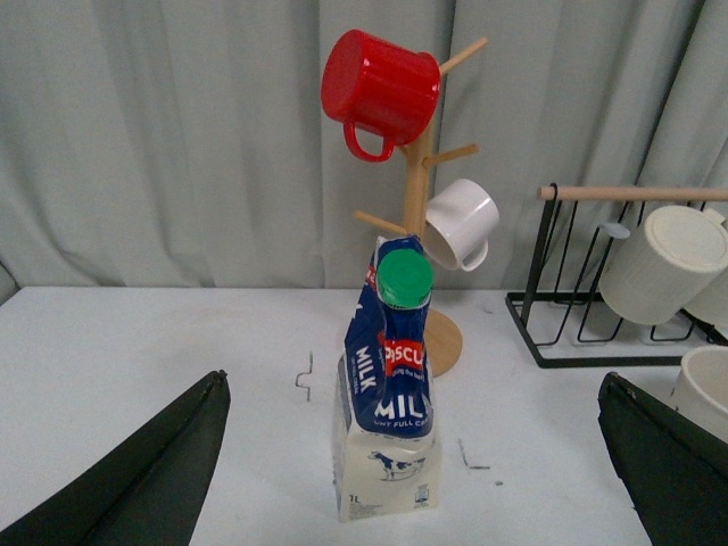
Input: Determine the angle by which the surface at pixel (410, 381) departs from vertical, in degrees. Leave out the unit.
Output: 11
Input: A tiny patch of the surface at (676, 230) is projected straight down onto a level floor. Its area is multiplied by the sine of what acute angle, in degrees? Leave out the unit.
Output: 60
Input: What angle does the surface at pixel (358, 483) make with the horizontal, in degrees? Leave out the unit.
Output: 87
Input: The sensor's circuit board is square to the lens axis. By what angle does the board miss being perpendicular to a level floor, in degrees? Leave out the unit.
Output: 30
